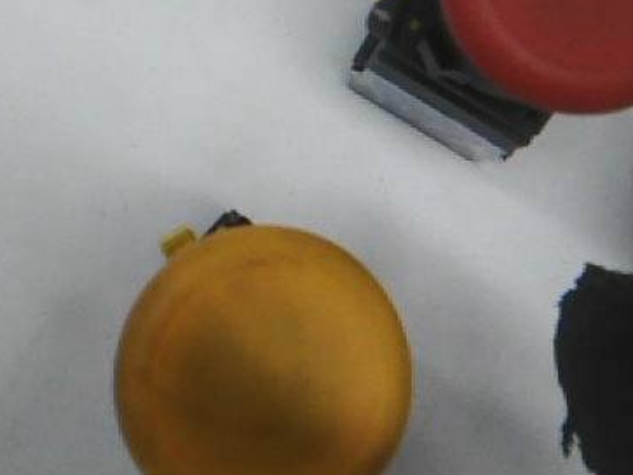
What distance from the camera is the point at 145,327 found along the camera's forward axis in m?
0.109

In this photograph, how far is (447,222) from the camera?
0.189 metres

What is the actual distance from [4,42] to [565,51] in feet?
0.393

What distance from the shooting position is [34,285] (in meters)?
0.179

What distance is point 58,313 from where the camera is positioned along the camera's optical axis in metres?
0.180

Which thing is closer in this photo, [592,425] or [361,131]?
[592,425]

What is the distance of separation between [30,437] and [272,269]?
0.094m

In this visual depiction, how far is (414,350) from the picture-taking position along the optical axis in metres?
0.188

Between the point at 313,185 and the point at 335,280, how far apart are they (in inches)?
3.00

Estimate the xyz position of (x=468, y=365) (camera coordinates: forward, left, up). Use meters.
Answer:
(0.190, -0.032, -0.027)

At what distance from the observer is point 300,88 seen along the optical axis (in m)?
0.185

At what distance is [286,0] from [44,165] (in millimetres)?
64

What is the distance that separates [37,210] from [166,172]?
0.092 ft

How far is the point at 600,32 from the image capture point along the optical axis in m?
0.114

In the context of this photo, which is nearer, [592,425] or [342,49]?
[592,425]

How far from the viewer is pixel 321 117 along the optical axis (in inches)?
7.31

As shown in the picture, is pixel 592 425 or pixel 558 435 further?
pixel 558 435

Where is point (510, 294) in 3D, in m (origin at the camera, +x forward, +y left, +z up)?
(0.191, -0.042, -0.012)

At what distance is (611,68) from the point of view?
0.115 m

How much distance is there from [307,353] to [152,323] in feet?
0.065

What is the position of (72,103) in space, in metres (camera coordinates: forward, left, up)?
(0.179, 0.052, 0.028)
